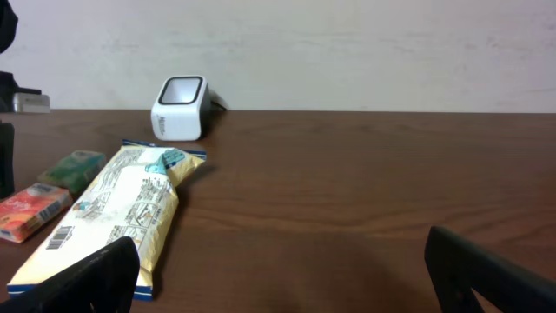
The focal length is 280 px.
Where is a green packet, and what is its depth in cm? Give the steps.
Location: (72, 174)
Opposite edges: (57, 185), (101, 153)
Apparent size = sqrt((101 - 57)**2 + (185 - 153)**2) = 54 px
Actual size ~ 7.3 cm
Depth = focal length * actual size / apparent size = 280 * 7.3 / 54 = 37.9 cm
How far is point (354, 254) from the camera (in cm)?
28.8
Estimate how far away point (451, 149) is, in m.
0.454
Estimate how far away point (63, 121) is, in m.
0.608
